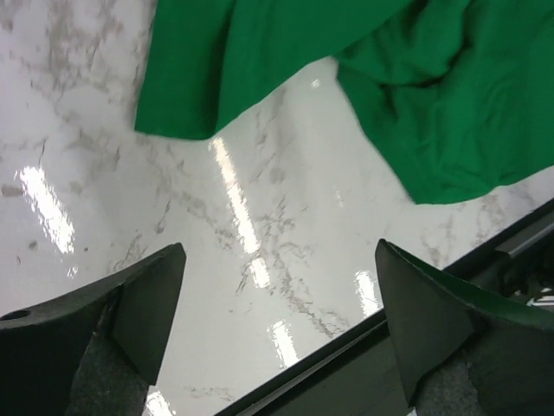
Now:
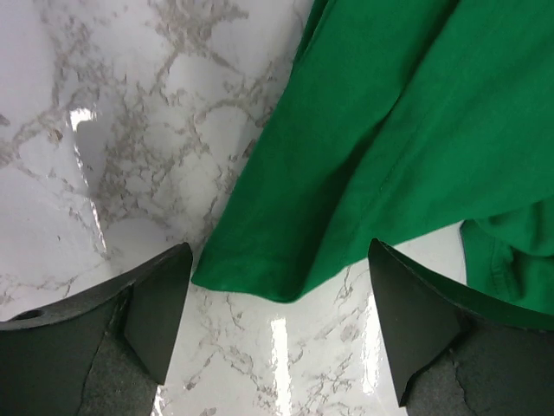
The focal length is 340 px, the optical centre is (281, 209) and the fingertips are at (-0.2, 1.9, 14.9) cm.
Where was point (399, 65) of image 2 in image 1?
out of view
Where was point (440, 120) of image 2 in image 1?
out of view
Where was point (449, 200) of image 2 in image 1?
[305, 37]
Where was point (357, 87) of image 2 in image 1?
out of view
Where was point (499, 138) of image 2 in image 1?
out of view
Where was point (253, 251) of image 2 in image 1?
[176, 104]
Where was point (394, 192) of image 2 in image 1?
[263, 35]
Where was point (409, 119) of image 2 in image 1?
out of view
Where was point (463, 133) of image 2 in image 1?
out of view
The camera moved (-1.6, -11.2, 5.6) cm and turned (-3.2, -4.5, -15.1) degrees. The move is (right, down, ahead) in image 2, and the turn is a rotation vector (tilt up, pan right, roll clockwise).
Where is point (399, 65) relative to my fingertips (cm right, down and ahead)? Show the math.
In image 1: out of view, so can't triangulate
Depth by eye ≈ 13.9 cm
Right of the camera = (x - centre x) * depth / focal length = (399 - 281) * 13.9 / 340 = 4.8 cm
Down from the camera = (y - centre y) * depth / focal length = (65 - 209) * 13.9 / 340 = -5.9 cm
Offset = (right, down, depth) - fingertips = (4.8, -5.9, 13.9) - (-0.2, 1.9, 14.9) = (5.0, -7.8, -1.0) cm
If I closed now, would that point be between the fingertips? no
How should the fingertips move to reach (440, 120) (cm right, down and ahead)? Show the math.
In image 1: out of view, so can't triangulate
Depth by eye ≈ 14.8 cm
Right of the camera = (x - centre x) * depth / focal length = (440 - 281) * 14.8 / 340 = 6.9 cm
Down from the camera = (y - centre y) * depth / focal length = (120 - 209) * 14.8 / 340 = -3.9 cm
Offset = (right, down, depth) - fingertips = (6.9, -3.9, 14.8) - (-0.2, 1.9, 14.9) = (7.1, -5.8, -0.1) cm
If I closed now, would that point be between the fingertips? no
